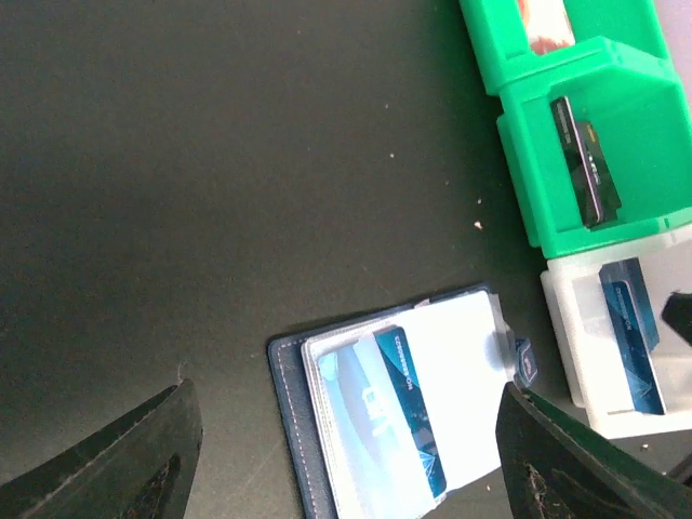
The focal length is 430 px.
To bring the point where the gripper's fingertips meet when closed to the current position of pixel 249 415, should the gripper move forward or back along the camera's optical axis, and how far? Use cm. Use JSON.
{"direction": "forward", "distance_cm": 7.9}

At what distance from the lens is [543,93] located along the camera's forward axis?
0.902 ft

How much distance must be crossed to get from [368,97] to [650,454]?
37.3 cm

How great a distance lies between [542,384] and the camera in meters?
0.291

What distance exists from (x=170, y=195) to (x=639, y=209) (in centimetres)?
37.9

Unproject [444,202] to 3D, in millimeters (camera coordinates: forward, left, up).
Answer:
(271, -63, 38)

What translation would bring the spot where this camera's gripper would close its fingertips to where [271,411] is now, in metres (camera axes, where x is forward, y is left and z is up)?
(0.085, 0.033, -0.030)

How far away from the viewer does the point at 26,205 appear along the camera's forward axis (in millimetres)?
146

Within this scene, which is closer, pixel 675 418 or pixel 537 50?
pixel 675 418

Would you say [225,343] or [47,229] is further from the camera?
[225,343]

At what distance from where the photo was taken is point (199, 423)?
96 millimetres

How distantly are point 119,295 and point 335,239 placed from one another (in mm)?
102

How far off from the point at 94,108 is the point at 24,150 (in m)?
0.030

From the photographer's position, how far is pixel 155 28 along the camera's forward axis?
0.184 metres

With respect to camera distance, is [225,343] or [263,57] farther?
[263,57]

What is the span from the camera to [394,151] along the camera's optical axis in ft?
0.834

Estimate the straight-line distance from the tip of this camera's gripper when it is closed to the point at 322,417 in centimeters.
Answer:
9.3

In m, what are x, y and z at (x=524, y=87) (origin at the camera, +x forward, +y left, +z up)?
(0.277, -0.117, 0.116)

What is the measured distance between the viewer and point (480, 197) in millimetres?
294

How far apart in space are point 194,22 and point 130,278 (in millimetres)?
124

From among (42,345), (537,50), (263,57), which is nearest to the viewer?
(42,345)

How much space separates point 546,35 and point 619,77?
3.39 inches

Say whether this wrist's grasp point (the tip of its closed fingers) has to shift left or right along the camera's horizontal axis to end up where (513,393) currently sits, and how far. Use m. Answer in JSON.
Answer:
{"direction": "right", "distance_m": 0.034}

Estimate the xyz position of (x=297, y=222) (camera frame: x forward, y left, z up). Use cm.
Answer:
(20.7, 2.4, 2.0)

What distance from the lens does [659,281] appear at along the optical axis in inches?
13.63

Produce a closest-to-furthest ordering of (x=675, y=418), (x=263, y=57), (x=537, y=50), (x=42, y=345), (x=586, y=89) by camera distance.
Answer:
(x=42, y=345) → (x=263, y=57) → (x=675, y=418) → (x=586, y=89) → (x=537, y=50)

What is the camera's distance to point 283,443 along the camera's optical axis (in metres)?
0.181
